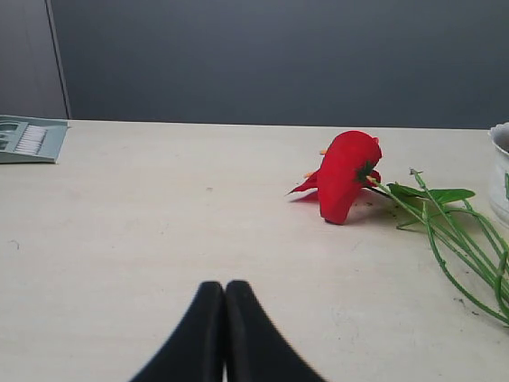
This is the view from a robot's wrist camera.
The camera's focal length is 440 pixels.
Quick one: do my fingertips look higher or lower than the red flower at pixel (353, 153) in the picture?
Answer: lower
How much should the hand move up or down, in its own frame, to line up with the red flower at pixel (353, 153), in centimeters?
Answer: down by 3.6 cm
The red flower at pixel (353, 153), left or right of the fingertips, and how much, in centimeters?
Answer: right by 12.4 cm
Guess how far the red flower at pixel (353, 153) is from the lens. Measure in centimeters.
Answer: about 41.5 cm
